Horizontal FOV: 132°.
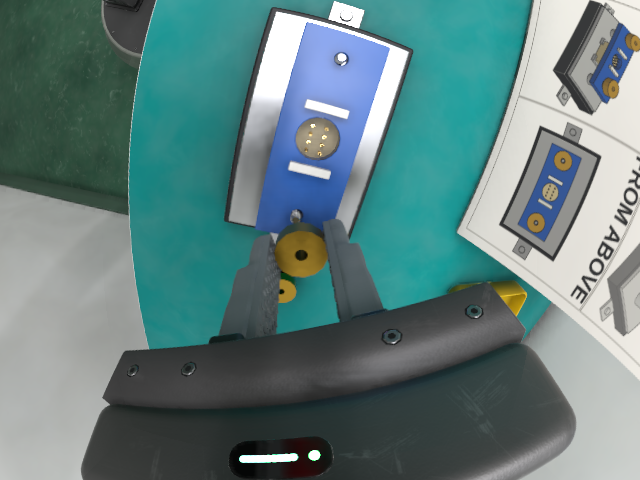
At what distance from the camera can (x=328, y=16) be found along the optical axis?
15.2cm

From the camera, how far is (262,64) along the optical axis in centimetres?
14.6

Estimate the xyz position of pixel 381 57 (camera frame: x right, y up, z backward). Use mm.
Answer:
(34, 100, -127)

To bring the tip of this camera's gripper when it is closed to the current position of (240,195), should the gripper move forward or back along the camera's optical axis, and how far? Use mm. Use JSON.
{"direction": "forward", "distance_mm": 35}

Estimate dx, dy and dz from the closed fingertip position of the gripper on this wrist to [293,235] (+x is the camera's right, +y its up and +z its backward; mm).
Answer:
(-3, 4, 17)

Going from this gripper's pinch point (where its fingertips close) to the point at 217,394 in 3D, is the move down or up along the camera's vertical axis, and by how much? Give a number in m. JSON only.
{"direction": "down", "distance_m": 0.033}

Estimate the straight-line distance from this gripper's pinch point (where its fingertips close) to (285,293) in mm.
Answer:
108

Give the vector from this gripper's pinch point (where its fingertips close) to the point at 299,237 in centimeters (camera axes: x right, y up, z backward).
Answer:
(0.0, 0.3, 1.6)

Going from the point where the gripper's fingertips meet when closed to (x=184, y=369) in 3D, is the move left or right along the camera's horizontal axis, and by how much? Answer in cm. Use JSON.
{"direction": "left", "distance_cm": 2.4}

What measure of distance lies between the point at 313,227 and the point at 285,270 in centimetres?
2.7

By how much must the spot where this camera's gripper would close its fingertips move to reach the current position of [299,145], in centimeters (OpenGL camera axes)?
(-0.2, 5.8, -0.5)

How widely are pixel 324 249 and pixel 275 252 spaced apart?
0.025m

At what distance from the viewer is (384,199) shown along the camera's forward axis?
228 millimetres

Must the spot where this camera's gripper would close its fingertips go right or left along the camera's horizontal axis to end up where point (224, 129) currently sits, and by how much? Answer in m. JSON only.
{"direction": "left", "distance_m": 0.062}

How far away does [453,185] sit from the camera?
22.5cm

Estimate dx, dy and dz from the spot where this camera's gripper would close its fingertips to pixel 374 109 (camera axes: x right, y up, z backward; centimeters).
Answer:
(4.6, 8.7, -1.3)

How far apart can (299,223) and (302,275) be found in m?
0.028

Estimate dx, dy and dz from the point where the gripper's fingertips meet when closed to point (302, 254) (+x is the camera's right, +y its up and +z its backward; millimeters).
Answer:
(1, -6, 4)

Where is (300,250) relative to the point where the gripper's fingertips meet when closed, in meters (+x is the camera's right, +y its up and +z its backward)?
(0.000, -0.004, 0.000)

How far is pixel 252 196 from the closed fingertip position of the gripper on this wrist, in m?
0.061
